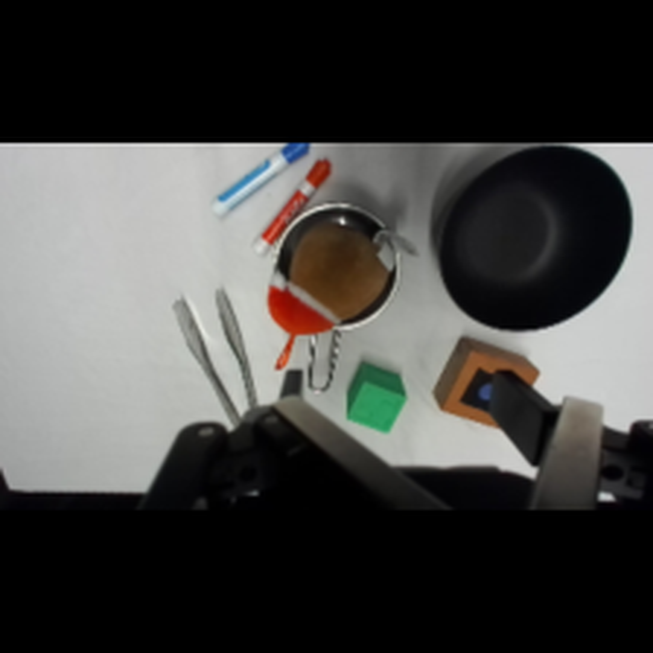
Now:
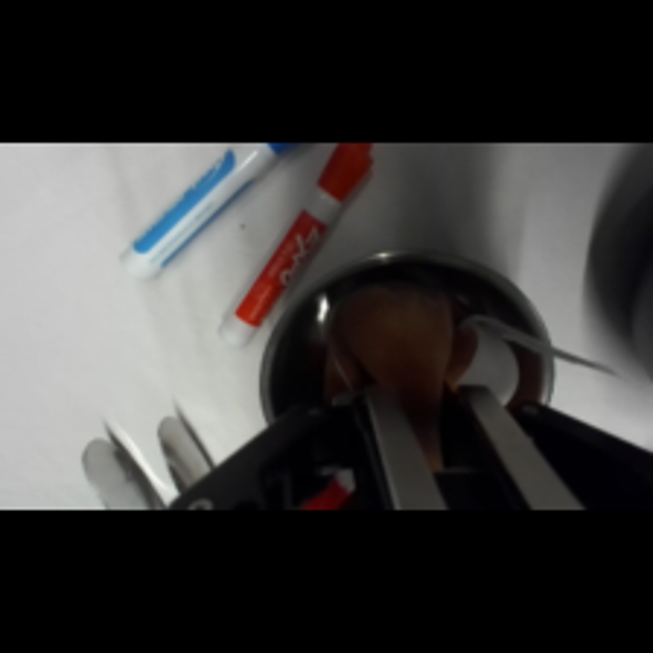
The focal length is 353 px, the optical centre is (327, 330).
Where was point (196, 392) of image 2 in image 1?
[234, 280]
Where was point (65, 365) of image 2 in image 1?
[167, 259]
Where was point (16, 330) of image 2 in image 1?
[146, 237]
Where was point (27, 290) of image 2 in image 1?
[157, 216]
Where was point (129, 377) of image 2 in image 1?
[200, 269]
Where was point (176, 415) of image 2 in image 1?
[221, 290]
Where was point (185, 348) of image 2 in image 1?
[232, 255]
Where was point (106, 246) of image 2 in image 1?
[201, 198]
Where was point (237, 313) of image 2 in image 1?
[262, 236]
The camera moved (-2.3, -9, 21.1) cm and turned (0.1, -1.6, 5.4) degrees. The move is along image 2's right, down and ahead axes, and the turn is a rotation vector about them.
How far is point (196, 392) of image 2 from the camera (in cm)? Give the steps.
Match in image 1: (234, 280)
Lens distortion: small
Corrected for the turn = (234, 280) rotated by (-0.1, 1.6, -5.4) degrees = (240, 289)
Parallax in y = 289 - 392 = -103 px
Pixels from centre = 289 - 330 = -41 px
Depth = (focal length × move down - pixels from centre × move ahead) / parallax = (353 × (-9) - (-41) × 21.1) / (-103) = (-3177 - (-865.1)) / (-103) = -2311.9 / (-103) = 22.4 cm
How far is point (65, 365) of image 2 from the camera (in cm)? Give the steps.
Match in image 1: (167, 259)
Lens distortion: small
Corrected for the turn = (167, 259) rotated by (-0.1, 1.6, -5.4) degrees = (173, 275)
Parallax in x = 173 - 65 = 108 px
Pixels from centre = 173 - 327 = -154 px
Depth = (focal length × move right - pixels from centre × move ahead) / parallax = (353 × (-2.3) - (-154) × 21.1) / 108 = (-811.9 - (-3249.4)) / 108 = 2437.5 / 108 = 22.6 cm
